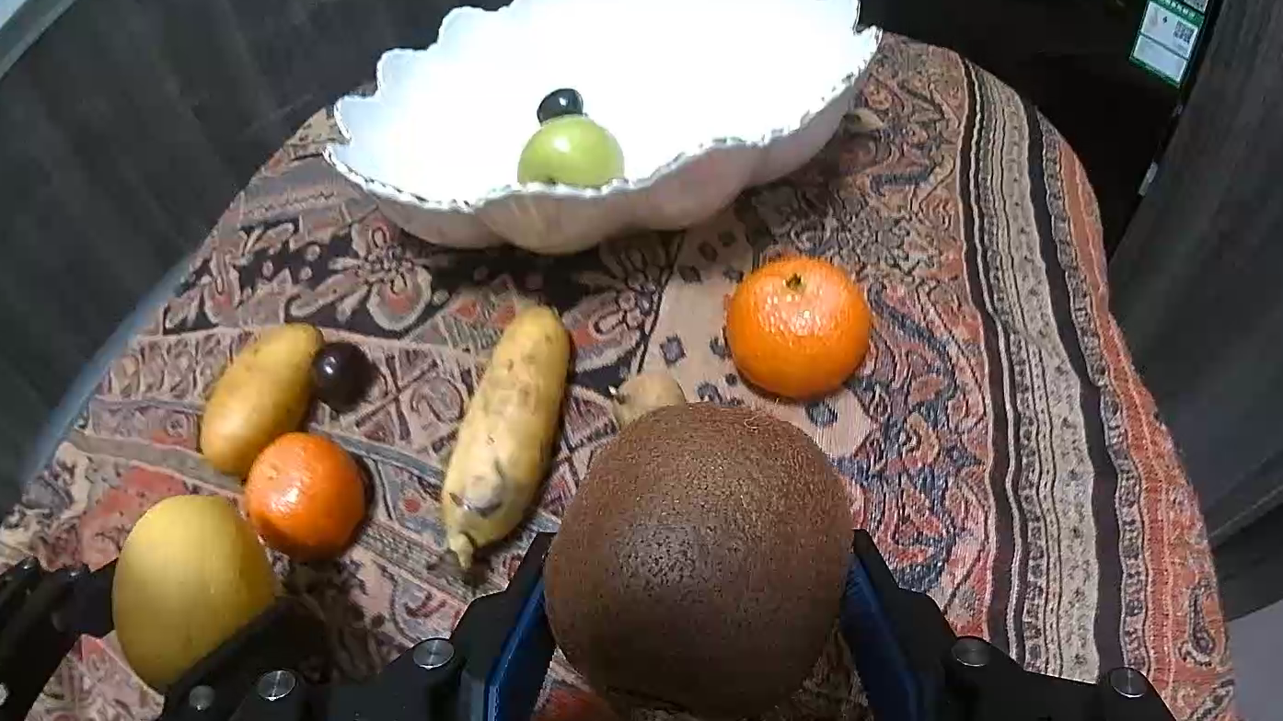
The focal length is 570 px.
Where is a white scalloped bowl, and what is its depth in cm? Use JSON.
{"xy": [720, 76], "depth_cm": 30.0}
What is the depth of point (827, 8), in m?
0.26
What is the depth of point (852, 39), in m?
0.23
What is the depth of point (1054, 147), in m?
0.28
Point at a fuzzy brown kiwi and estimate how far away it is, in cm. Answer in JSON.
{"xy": [694, 570], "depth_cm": 8.3}
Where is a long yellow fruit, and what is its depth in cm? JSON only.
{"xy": [505, 438], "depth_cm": 16.8}
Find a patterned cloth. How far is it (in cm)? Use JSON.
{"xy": [1001, 450], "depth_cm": 17.4}
